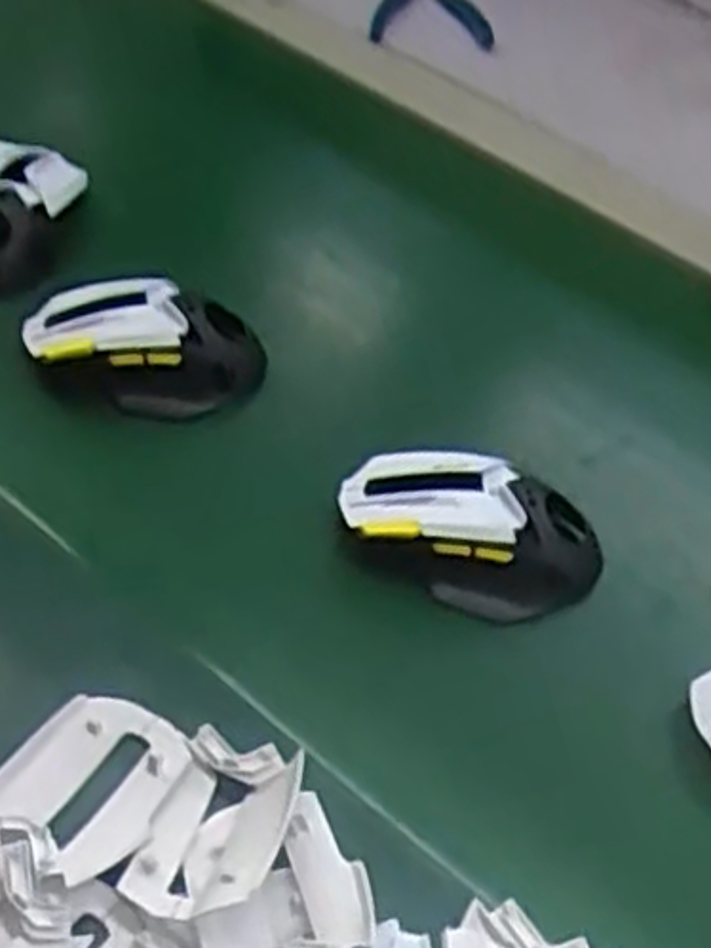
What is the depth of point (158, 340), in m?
0.590
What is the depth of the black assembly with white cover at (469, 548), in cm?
55.5
